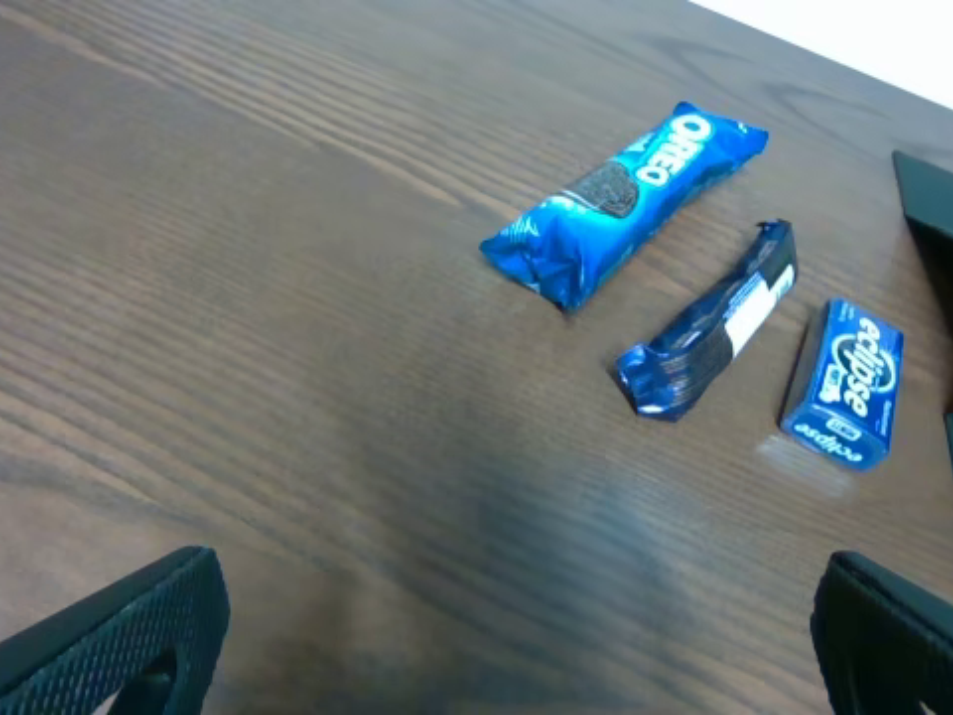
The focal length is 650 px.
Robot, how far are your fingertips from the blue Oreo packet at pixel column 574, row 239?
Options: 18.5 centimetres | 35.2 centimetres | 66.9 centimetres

18.5 centimetres

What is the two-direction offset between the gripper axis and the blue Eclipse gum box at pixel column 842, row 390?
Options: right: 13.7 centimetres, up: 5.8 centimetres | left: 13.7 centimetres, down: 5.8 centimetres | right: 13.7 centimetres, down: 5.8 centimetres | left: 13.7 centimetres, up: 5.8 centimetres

right: 13.7 centimetres, down: 5.8 centimetres

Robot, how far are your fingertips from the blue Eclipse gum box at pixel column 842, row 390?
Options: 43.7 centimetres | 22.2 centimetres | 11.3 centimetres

22.2 centimetres

